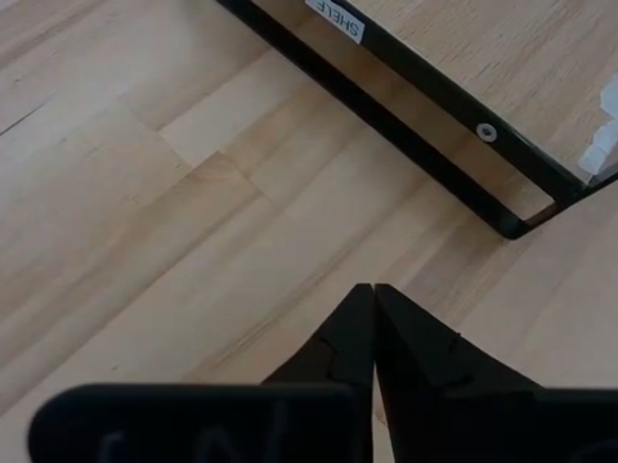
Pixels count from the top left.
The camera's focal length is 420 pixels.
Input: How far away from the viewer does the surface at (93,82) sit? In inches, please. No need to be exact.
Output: approx. 7 inches
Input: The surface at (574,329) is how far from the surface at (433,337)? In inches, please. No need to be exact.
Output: approx. 5 inches
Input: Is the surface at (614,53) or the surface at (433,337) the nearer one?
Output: the surface at (433,337)
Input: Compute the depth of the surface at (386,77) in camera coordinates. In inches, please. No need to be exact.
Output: approx. 7 inches
